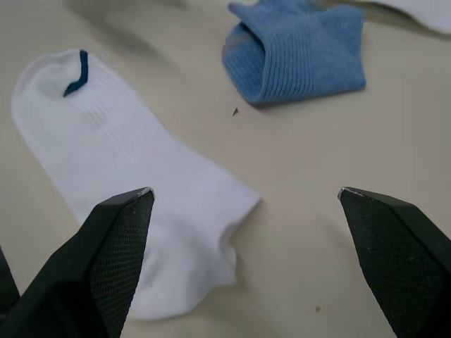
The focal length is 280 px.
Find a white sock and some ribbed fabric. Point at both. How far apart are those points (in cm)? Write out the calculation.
White sock: at (102, 147), depth ≈ 18.4 cm
Ribbed fabric: at (290, 51), depth ≈ 19.7 cm
Offset across the image ≈ 14.6 cm
Depth offset = 19.7 - 18.4 = 1.3 cm
Total distance = √(offset across the image² + depth offset²) = √(14.6² + 1.3²) = 14.7 cm
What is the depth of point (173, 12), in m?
0.253
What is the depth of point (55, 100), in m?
0.207
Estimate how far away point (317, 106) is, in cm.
19.4
